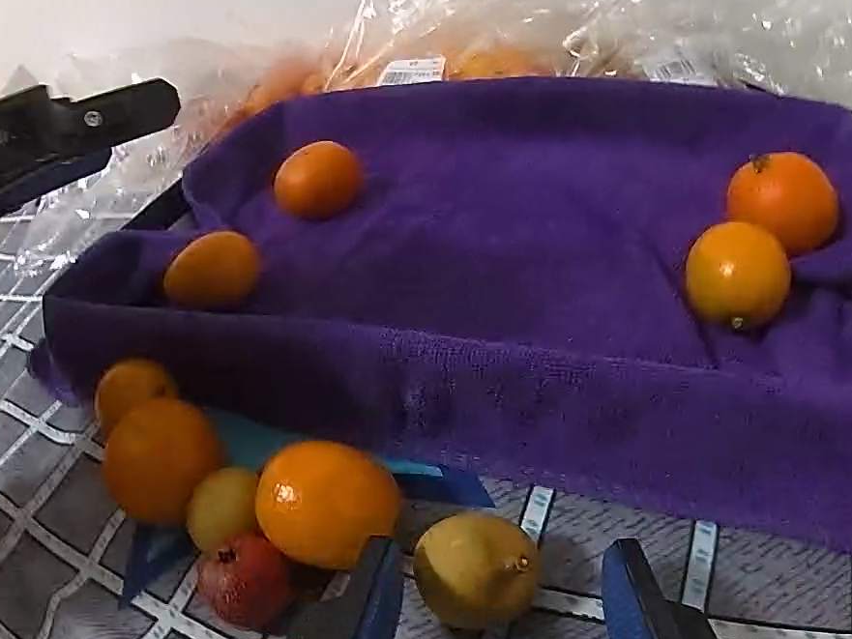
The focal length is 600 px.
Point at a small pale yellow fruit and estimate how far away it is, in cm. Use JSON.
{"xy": [474, 563], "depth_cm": 12.0}
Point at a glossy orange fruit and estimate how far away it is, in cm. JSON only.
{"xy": [779, 191], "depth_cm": 18.1}
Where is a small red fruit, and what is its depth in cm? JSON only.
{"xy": [243, 580], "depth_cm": 12.7}
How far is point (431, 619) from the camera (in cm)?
13.2
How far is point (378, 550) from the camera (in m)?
0.109
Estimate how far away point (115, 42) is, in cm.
48.4
